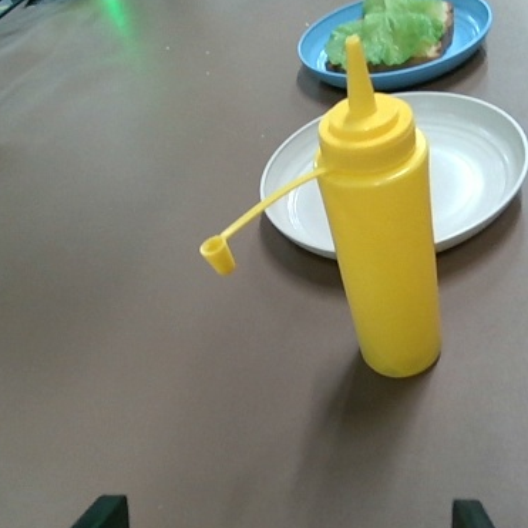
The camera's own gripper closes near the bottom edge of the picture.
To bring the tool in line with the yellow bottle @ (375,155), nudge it right.
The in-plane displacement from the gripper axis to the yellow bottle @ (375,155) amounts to 1.1 inches to the right and 4.4 inches up.
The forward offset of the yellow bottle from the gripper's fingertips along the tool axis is 2.2 inches.
